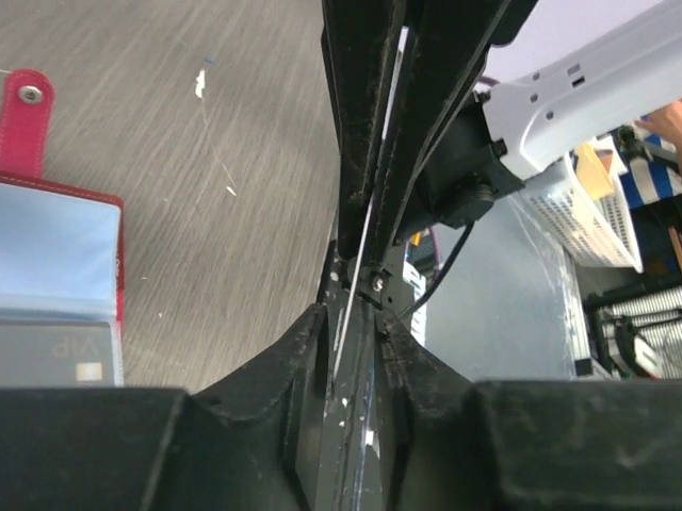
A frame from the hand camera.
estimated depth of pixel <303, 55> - 47.1 cm
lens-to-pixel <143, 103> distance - 31.3 cm
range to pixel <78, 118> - 27.7 cm
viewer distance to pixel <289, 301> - 34.6 cm
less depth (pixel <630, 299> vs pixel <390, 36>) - pixel <390, 36>
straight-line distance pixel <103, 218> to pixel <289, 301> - 14.0 cm
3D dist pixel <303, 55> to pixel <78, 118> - 25.7 cm
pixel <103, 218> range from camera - 25.4 cm
